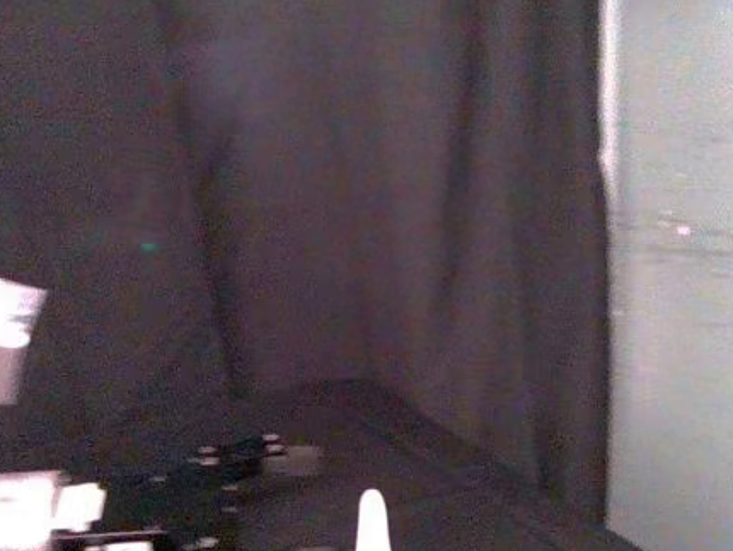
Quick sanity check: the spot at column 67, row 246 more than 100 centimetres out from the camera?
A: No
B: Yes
A

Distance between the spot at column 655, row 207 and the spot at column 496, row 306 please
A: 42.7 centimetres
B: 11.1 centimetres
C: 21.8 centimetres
C

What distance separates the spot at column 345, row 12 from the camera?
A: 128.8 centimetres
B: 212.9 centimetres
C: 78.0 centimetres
C

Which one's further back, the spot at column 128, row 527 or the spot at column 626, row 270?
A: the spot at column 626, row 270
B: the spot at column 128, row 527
A

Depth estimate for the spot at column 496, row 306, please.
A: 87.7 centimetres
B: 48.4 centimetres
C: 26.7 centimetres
A

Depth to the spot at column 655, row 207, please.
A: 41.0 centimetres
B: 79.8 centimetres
B

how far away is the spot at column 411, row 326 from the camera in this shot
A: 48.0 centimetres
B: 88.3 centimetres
B

